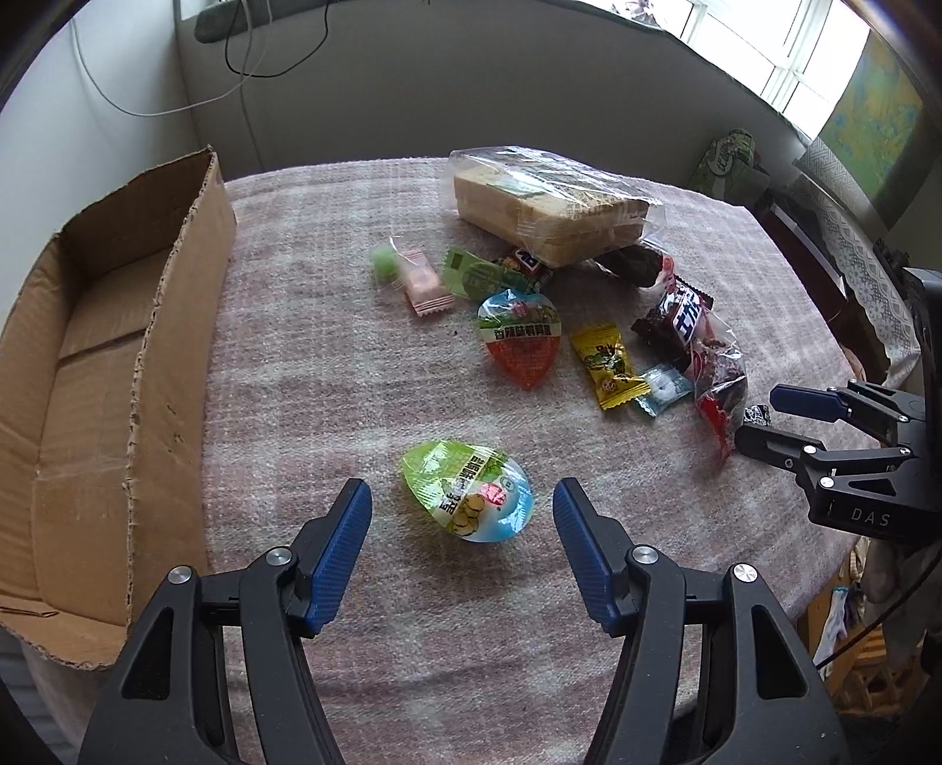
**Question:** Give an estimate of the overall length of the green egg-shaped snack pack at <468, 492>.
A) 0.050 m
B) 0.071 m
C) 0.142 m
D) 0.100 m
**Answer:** A)

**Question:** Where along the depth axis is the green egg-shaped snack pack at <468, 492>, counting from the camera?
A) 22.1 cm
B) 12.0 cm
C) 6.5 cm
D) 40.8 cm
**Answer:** B)

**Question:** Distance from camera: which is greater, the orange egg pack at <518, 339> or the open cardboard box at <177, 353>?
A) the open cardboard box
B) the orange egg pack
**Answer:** B)

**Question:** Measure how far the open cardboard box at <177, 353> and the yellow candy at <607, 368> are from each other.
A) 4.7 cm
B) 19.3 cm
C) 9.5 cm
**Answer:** B)

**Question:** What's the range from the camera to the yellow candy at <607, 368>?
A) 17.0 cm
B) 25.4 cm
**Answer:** A)

